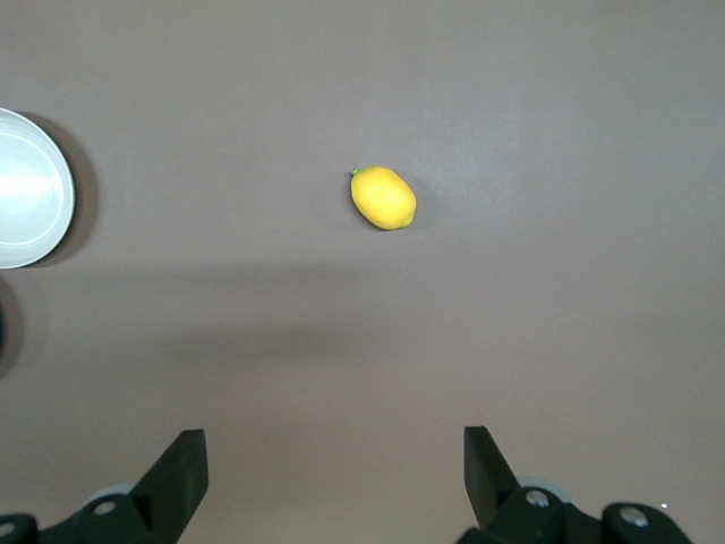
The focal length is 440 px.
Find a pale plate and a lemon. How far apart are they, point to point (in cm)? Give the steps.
Pale plate: at (36, 180), depth ≈ 54.4 cm
Lemon: at (383, 197), depth ≈ 50.5 cm
Offset in the image plane ≈ 43.4 cm
Depth offset = 54.4 - 50.5 = 3.9 cm
Total distance = √(offset in the image plane² + depth offset²) = √(43.4² + 3.9²) = 43.6 cm
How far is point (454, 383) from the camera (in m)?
0.589
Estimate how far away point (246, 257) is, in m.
0.567
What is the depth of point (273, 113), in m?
0.544
